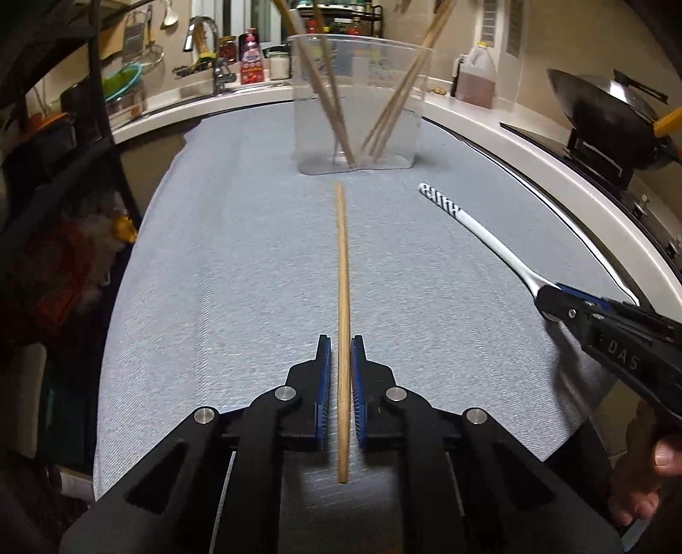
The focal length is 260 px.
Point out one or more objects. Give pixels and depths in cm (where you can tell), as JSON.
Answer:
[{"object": "dark rack", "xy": [67, 174]}, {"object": "grey cloth", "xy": [234, 277], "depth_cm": 16.2}, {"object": "clear plastic container", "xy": [358, 106]}, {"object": "single wooden chopstick", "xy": [342, 298], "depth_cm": 15.4}, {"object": "faucet", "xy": [216, 36]}, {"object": "black wok", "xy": [609, 111]}]

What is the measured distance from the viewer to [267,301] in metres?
0.150

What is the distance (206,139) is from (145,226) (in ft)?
0.930

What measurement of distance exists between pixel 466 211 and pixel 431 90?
31.39 inches

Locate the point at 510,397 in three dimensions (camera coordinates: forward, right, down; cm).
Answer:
(10.9, 9.1, 6.5)

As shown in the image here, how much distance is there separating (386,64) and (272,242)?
212mm

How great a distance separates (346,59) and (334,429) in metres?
0.286

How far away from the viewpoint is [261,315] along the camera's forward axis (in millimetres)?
143

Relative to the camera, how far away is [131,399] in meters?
0.096

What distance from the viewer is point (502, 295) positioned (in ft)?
0.523

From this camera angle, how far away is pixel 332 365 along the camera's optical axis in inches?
4.85

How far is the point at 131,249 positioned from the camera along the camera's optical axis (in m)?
0.644

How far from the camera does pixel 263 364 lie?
0.402 ft

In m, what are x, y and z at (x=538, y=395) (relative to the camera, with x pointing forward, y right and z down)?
(0.107, 0.113, 0.068)

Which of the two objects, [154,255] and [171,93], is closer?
[154,255]

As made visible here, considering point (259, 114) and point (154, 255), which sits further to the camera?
point (259, 114)

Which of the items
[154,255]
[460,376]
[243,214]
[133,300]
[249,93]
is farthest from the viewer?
[249,93]

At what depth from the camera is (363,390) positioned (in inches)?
3.03
